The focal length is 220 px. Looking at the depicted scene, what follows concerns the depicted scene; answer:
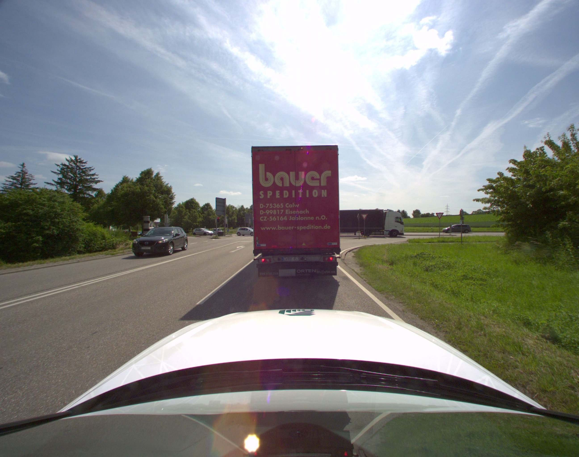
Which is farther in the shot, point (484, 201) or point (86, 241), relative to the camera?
point (86, 241)

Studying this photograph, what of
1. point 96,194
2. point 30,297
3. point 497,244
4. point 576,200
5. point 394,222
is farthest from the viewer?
point 96,194

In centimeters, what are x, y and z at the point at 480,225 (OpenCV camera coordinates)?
(4313, -37, 4995)

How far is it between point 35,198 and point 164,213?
684 inches

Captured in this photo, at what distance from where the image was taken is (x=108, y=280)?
256 inches

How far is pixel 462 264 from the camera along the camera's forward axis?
27.7 feet

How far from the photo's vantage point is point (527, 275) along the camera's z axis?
6727 millimetres

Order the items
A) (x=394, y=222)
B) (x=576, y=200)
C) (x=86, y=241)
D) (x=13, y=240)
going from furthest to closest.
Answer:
1. (x=394, y=222)
2. (x=86, y=241)
3. (x=13, y=240)
4. (x=576, y=200)

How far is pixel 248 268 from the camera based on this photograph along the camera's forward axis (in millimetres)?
8175

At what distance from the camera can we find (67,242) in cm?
1424

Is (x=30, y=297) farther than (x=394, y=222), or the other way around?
(x=394, y=222)

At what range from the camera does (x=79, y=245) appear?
49.2ft

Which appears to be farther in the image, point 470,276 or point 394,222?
point 394,222

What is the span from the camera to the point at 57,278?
6.84 meters

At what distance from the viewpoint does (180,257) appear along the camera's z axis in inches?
461

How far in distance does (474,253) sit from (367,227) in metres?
20.0

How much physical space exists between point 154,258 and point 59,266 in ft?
11.2

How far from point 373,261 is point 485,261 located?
458 centimetres

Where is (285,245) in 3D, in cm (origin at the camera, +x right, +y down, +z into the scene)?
(-23, 54, 641)

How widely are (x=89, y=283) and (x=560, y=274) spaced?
1405cm

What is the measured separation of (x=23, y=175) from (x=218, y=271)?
66926 millimetres

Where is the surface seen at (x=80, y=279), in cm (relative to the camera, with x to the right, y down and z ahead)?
(-652, 159, 663)

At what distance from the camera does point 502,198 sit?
11.3 metres
